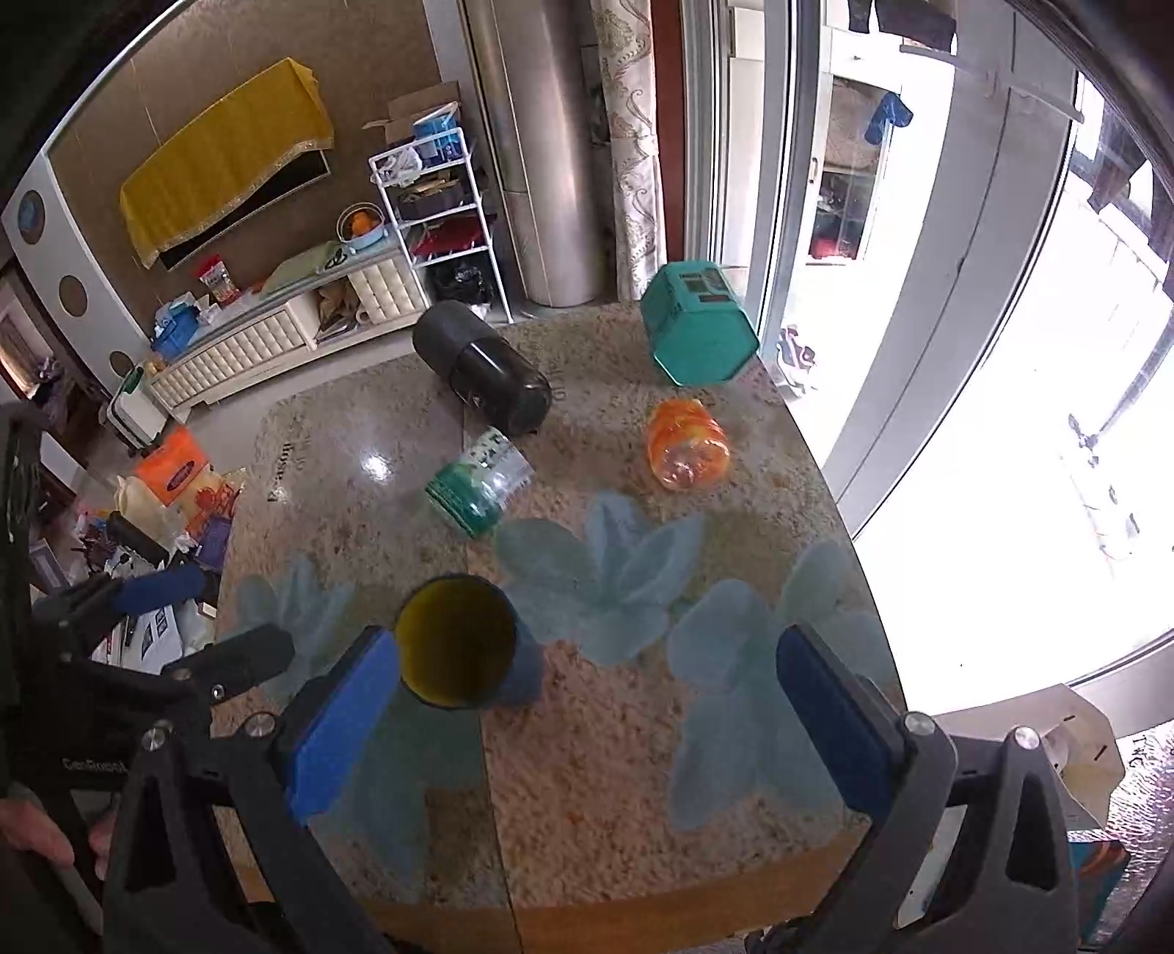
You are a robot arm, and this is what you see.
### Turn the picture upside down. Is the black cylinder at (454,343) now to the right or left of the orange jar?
Right.

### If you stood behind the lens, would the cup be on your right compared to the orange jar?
No.

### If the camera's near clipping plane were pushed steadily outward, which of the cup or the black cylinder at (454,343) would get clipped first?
The cup.

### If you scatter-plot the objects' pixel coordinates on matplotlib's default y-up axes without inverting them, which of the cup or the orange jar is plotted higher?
The cup.

